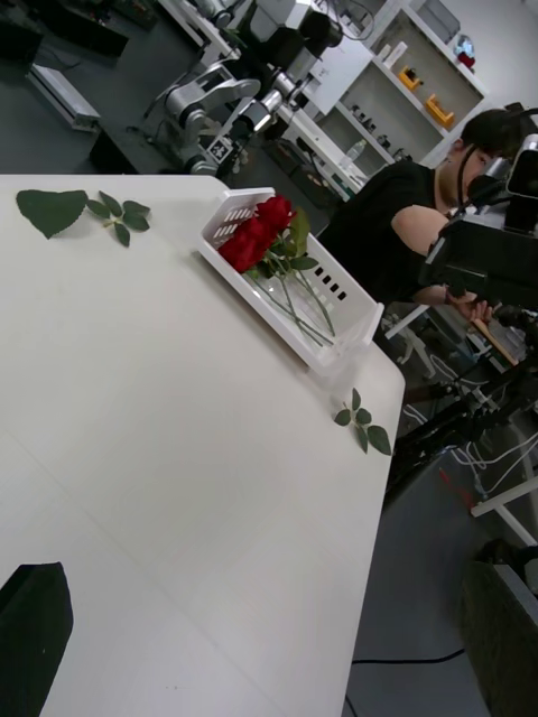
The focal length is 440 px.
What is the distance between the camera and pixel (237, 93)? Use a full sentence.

The camera sees pixel (237, 93) at a depth of 2067 mm.

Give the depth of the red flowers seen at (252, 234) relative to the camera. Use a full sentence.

The depth of the red flowers seen at (252, 234) is 827 mm.

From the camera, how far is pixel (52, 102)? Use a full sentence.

The estimated depth of pixel (52, 102) from the camera is 2322 mm.

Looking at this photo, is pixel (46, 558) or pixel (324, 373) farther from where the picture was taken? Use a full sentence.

Comparing pixel (324, 373) and pixel (46, 558), the more distant object is pixel (324, 373).

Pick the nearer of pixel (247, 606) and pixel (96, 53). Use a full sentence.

Measured from the camera, the closer of pixel (247, 606) and pixel (96, 53) is pixel (247, 606).

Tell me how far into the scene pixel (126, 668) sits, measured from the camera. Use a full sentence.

In this image, the depth of pixel (126, 668) is roughly 328 mm.

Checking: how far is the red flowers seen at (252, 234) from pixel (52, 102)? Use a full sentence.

The direct distance between the red flowers seen at (252, 234) and pixel (52, 102) works out to 2187 mm.

